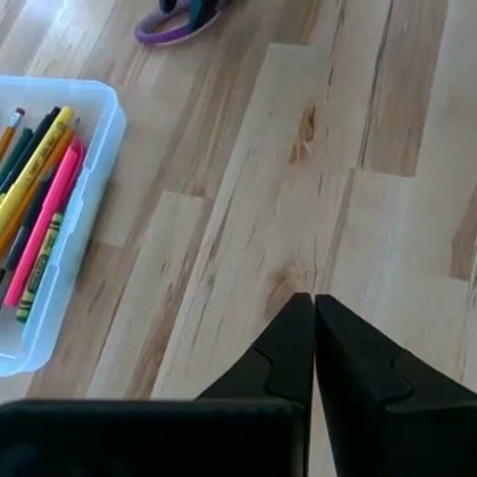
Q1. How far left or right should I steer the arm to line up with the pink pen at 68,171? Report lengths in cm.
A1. Left 17 cm

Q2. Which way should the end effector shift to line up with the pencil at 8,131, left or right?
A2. Left

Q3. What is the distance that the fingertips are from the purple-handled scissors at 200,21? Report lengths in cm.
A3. 33 cm

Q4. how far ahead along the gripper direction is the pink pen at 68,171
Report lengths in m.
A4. 0.23 m

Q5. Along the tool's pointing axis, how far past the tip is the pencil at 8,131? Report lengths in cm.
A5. 27 cm

